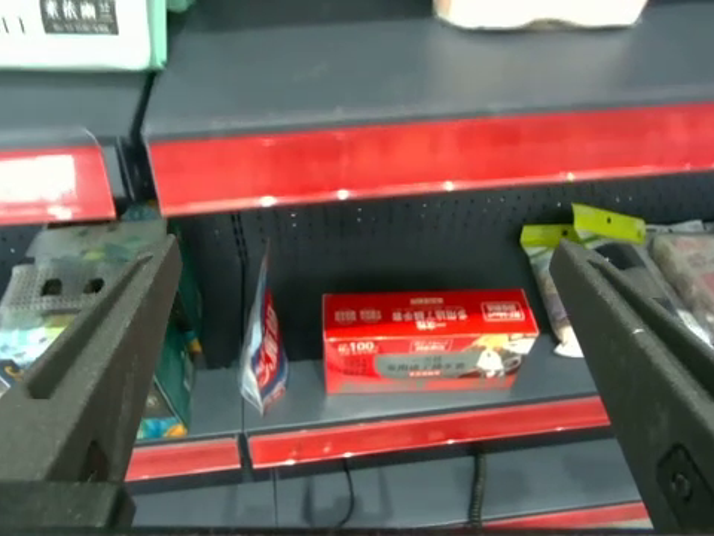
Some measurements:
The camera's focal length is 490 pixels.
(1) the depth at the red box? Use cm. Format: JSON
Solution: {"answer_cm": 54.0}
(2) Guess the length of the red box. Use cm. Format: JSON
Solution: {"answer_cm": 23.7}
